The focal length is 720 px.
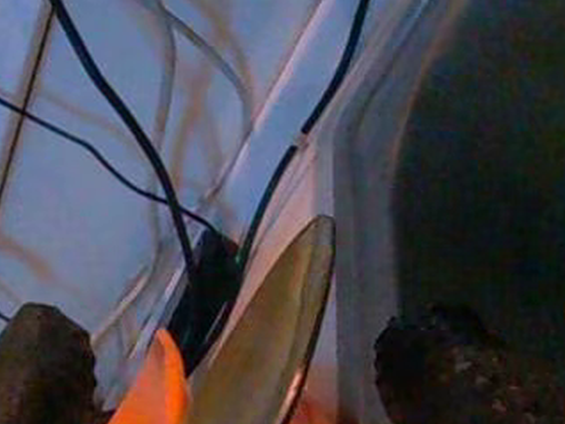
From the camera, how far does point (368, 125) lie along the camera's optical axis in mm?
408

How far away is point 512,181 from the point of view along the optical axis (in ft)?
1.201

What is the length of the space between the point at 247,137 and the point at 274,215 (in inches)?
2.59

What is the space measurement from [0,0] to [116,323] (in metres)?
0.304

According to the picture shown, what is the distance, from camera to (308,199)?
451 mm

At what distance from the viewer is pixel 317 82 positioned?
49.4cm

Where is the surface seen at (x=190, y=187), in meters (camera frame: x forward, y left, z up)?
(0.551, 0.073, 0.019)

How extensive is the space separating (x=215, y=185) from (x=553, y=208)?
26.1 centimetres

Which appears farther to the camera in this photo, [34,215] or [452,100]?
[34,215]

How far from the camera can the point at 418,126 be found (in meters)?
0.372

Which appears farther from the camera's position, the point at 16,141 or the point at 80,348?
the point at 16,141

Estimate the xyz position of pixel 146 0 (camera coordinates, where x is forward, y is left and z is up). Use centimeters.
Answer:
(46.9, 9.0, 13.8)

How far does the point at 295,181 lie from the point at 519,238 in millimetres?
179

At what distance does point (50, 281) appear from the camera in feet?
2.026

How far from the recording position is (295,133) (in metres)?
0.512

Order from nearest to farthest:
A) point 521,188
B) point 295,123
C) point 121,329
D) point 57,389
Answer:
point 57,389 → point 521,188 → point 295,123 → point 121,329

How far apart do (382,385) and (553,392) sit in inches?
1.31

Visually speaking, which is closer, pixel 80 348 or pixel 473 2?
pixel 80 348

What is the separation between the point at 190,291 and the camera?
552mm

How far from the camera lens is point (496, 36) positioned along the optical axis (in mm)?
374

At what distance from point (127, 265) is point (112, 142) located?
0.120 metres

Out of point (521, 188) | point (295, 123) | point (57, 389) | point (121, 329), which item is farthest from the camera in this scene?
point (121, 329)

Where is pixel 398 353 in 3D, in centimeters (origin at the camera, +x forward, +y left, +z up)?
(10.4, -1.6, -2.1)
